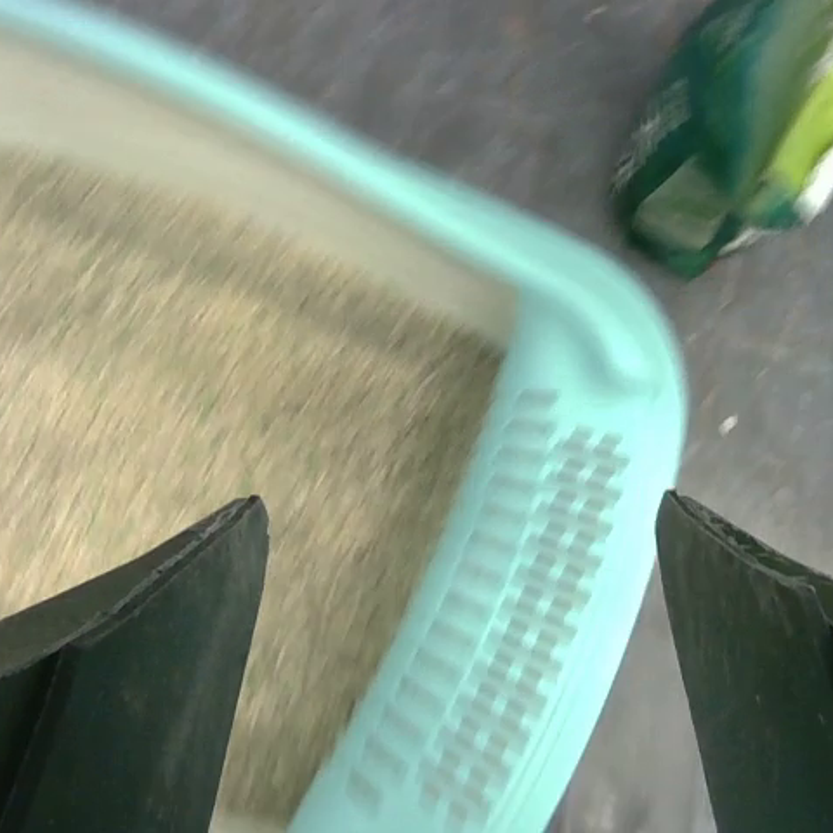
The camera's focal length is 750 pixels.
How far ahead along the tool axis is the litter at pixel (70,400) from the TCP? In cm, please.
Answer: 19 cm
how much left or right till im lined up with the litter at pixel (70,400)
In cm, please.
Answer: left: 22 cm
